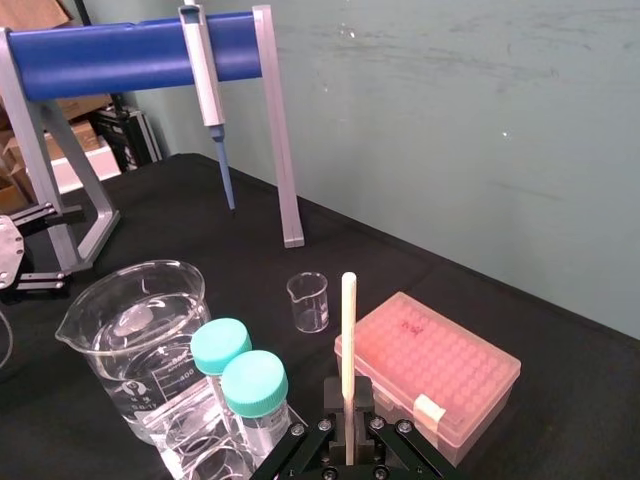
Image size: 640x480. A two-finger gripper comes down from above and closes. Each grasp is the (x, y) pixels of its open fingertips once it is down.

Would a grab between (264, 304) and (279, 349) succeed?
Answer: No

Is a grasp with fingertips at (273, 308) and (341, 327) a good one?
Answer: Yes

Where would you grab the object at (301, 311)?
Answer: [[277, 318], [343, 312]]

